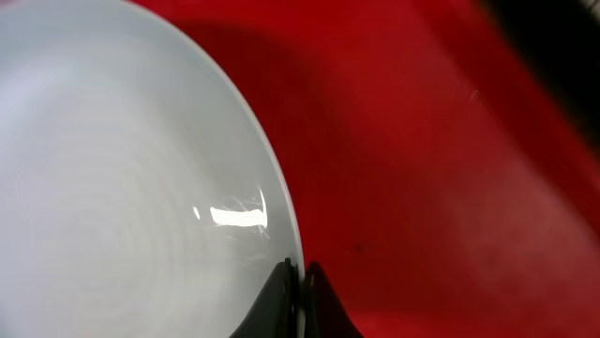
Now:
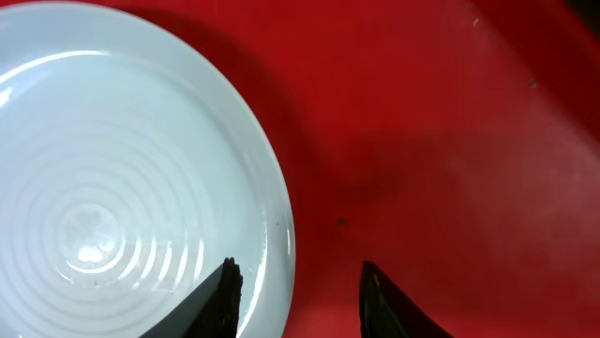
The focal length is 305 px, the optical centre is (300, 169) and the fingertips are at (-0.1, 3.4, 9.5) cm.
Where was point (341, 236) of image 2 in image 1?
[357, 259]
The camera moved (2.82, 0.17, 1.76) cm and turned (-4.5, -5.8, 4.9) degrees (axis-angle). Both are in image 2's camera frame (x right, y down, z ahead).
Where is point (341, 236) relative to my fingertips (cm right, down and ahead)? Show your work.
In image 1: (357, 259)
Lens distortion: small
Corrected for the turn = (357, 259) rotated by (4.5, 5.8, -4.9) degrees = (395, 229)
Shift in x = 395 - 341 = 54 px
Pixels from centre = 395 - 300 = 95 px
Depth = (focal length * move right - pixels from centre * move ahead) / shift = (305 * 2.82 - 95 * 1.76) / 54 = (860.1 - 167.2) / 54 = 692.9 / 54 = 12.8 cm
Right of the camera = (x - centre x) * depth / focal length = (341 - 300) * 12.8 / 305 = 1.7 cm
Down from the camera = (y - centre y) * depth / focal length = (236 - 169) * 12.8 / 305 = 2.8 cm
Offset = (right, down, depth) - fingertips = (1.7, 2.8, 12.8) - (-0.1, 3.4, 9.5) = (1.8, -0.6, 3.3) cm
Would the fingertips close on that exact spot? no
